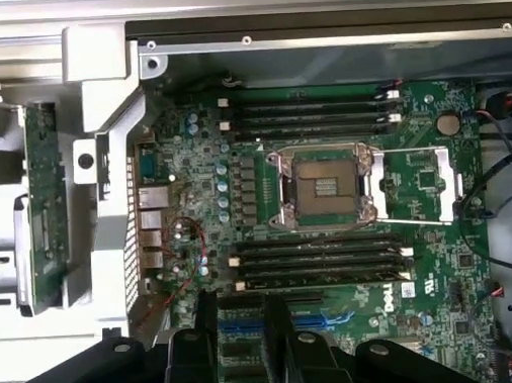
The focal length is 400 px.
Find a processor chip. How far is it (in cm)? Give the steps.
Pixel: (325, 182)
Edge pixels: (295, 189), (358, 185)
Size in the image = sqrt((358 - 295)^2 + (189 - 185)^2) = 63 px
Actual size ≈ 5.5 cm
Distance from the camera = focal length * actual size / size in the image = 400 * 5.5 / 63 = 34.9 cm
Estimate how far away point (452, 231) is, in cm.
34.9
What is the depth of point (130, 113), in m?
0.219
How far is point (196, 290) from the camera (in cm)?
34.9
